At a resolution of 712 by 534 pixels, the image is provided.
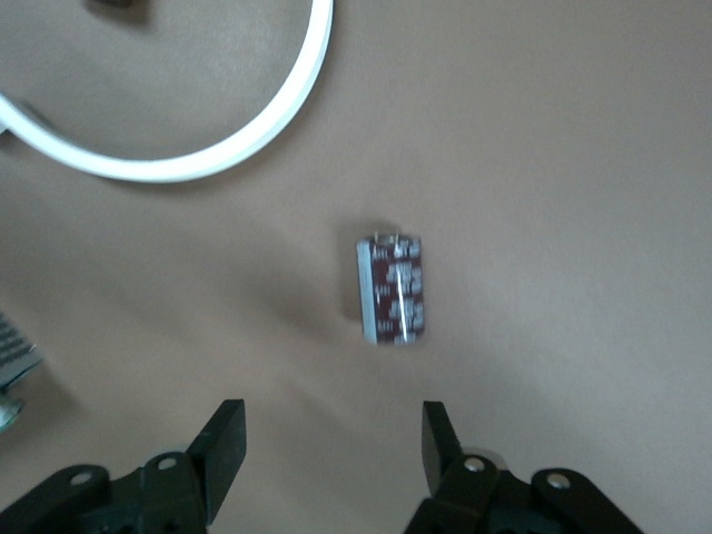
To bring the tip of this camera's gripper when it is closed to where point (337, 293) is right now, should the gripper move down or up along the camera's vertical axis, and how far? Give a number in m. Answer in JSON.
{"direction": "up", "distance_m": 0.051}

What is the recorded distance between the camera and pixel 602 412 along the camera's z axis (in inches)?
9.36

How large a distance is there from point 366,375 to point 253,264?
8.2 cm

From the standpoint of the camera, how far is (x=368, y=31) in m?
0.197

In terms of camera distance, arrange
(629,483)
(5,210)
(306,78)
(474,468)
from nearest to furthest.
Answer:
(474,468)
(306,78)
(5,210)
(629,483)

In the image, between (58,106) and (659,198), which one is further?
(659,198)

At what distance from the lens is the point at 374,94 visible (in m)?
0.202

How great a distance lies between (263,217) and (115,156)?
7.4 cm

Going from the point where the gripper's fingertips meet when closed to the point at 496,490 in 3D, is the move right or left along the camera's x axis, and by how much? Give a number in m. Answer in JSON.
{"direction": "right", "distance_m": 0.044}

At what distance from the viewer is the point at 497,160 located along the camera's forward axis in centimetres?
21.1

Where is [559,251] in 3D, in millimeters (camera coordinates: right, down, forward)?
(102, -10, 220)

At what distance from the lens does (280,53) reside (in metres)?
0.197

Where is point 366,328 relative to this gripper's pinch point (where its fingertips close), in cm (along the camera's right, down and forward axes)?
(1.4, -3.6, 3.7)

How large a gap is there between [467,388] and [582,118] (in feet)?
0.487

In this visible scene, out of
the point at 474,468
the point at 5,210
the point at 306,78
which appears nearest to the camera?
the point at 474,468

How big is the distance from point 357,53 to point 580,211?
13.4 centimetres

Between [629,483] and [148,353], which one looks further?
[629,483]

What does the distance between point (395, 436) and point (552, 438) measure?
0.290ft

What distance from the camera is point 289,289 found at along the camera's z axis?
21.6cm

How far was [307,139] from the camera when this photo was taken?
20.4 centimetres

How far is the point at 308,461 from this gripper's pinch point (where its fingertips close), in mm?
81

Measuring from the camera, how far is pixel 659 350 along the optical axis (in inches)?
9.18

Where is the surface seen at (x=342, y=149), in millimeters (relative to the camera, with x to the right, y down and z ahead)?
(-8, -58, 206)

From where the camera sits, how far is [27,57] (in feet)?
0.630

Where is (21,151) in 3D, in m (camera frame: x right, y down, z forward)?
(-0.157, -0.056, 0.198)

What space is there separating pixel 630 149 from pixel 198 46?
213 millimetres

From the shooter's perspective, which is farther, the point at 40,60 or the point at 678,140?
the point at 678,140
